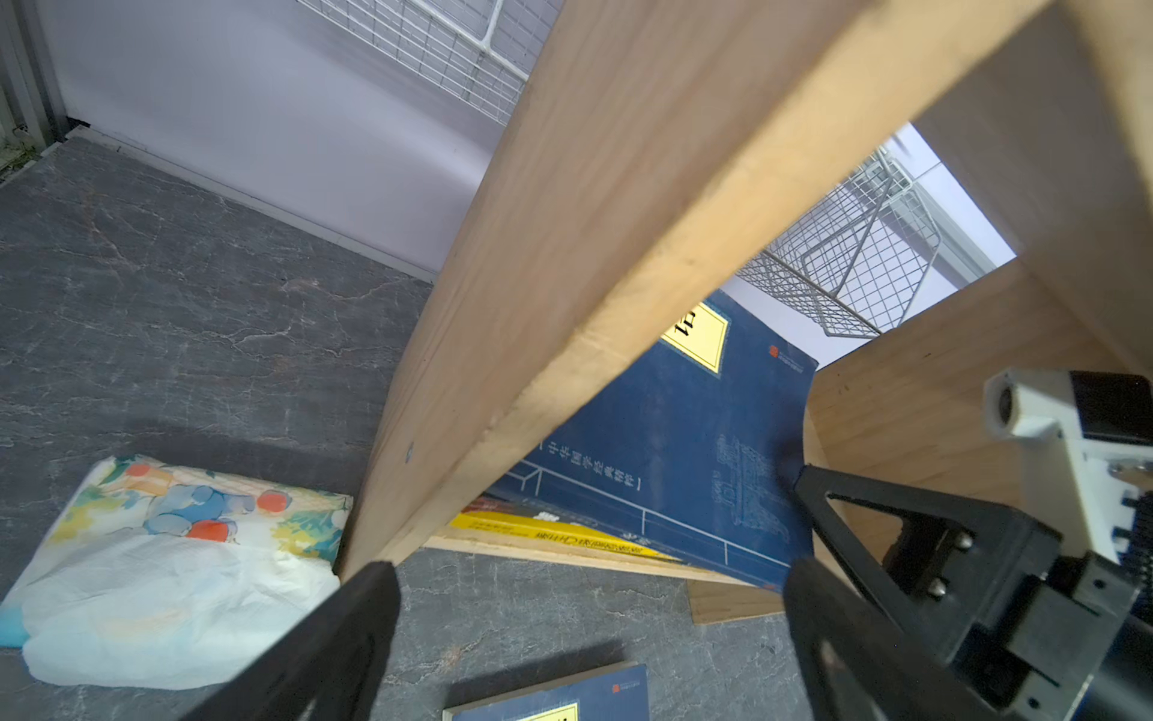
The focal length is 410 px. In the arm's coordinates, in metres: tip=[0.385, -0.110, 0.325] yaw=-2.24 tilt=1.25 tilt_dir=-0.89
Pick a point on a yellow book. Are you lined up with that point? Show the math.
Yellow book: pixel (530, 529)
Going straight down, the gripper lands at: (340, 688)
Gap right in the picture ≈ 0.023 m
Gap up in the picture ≈ 0.039 m
Picture right, in the arm's axes = (cos(yaw), sin(yaw)) = (cos(-2.24), sin(-2.24)) = (-0.620, -0.784)
Picture up, in the arm's axes = (-sin(yaw), cos(yaw)) = (0.784, -0.620)
Move = gap right · picture right + gap up · picture up = 0.023 · (-0.620, -0.784) + 0.039 · (0.784, -0.620) = (0.016, -0.042) m
Target = tip + move = (0.385, -0.110) + (0.016, -0.042) = (0.401, -0.152) m
Distance to move = √(0.016² + (-0.042)²) = 0.045 m
Lined up (within 0.02 m)? 0.045 ≥ 0.02, so no
